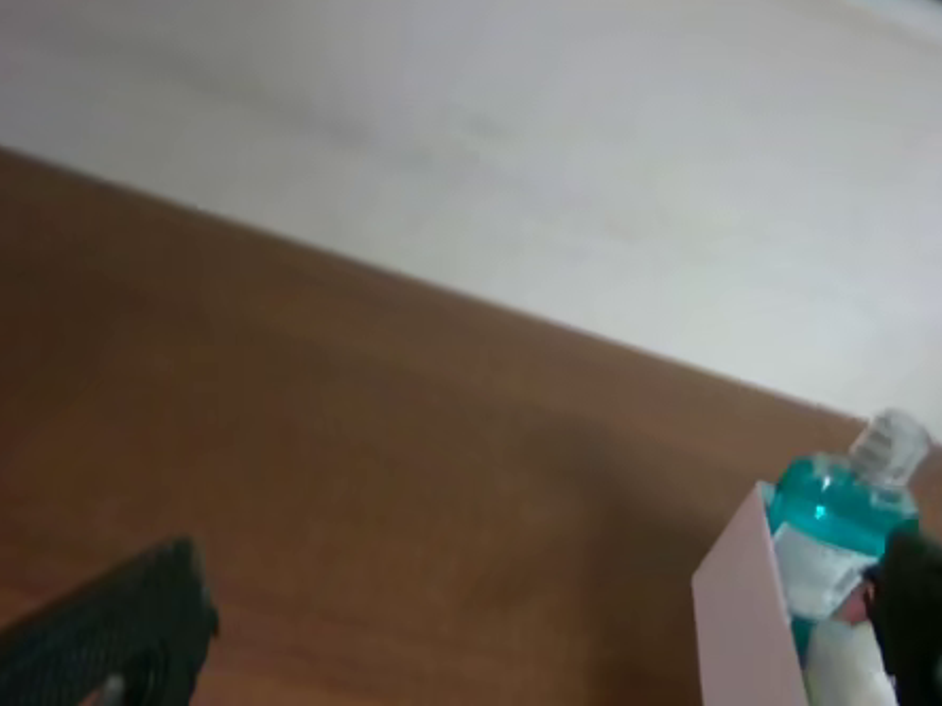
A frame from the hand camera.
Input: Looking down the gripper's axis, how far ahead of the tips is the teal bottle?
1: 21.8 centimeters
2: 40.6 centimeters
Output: 1
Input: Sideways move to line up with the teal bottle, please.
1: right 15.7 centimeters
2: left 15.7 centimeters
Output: 1
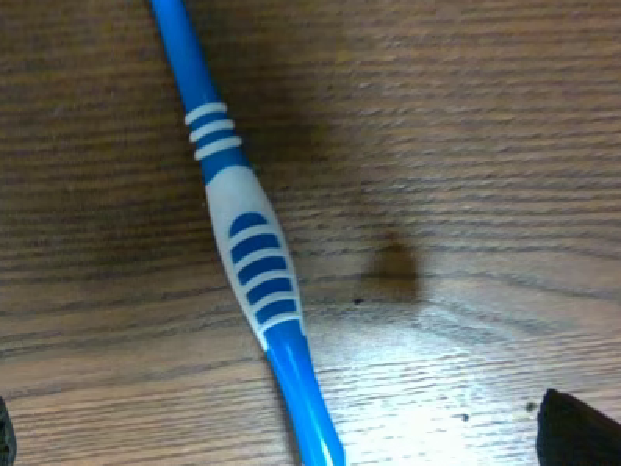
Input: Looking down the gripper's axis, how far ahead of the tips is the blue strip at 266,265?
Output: 1.6 centimeters
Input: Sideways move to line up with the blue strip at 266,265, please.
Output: right 0.2 centimeters
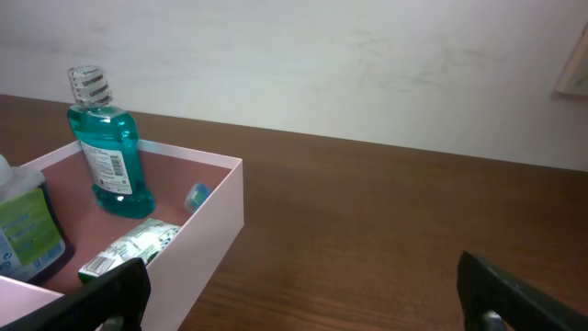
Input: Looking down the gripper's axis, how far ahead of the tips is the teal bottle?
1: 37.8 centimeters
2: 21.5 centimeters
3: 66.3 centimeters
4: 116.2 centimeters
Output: 2
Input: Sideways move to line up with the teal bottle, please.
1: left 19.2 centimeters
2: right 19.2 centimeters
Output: 1
